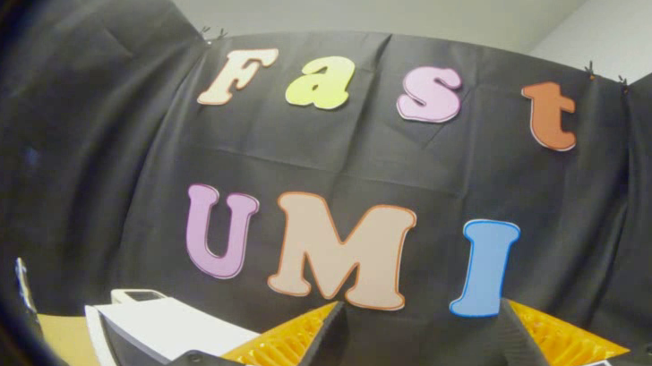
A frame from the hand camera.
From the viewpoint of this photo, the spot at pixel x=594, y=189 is 578 mm away.
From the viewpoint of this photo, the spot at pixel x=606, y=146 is 584 mm away.
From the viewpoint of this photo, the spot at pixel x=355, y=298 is 719 mm away.
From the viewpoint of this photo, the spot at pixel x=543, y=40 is 1272 mm away.
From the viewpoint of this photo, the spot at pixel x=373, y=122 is 836 mm away.
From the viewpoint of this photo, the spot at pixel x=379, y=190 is 773 mm away.
